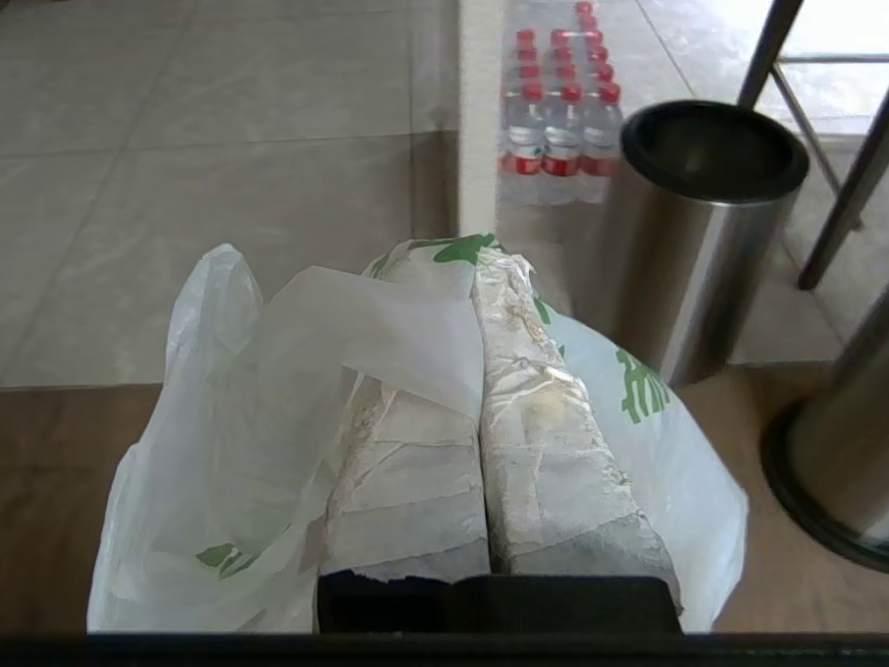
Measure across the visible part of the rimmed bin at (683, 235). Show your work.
Actual span ≈ 19.8 cm
Opposite edges: (604, 202), (764, 269)
Span in pixels = √((764 - 604)² + (269 - 202)²) = 173 px
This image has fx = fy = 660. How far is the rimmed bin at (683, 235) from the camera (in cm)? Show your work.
Distance from the camera = focal length × actual span / span in pixels = 660 × 19.8 / 173 = 75.5 cm
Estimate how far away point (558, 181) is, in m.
1.13
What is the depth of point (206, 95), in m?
1.50
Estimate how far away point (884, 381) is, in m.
0.61
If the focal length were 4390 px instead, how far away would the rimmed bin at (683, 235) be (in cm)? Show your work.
Distance from the camera = focal length × actual span / span in pixels = 4390 × 19.8 / 173 = 502.4 cm
